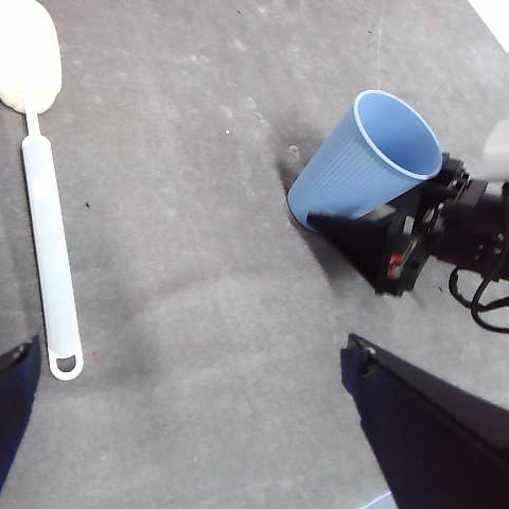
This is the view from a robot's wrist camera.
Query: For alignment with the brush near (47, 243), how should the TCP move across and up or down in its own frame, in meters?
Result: 0.091 meters to the left, 0.026 meters down
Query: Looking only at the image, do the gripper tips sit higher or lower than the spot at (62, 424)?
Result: higher
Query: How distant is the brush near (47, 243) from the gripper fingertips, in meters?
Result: 0.192 meters
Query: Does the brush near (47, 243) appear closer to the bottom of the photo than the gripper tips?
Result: no
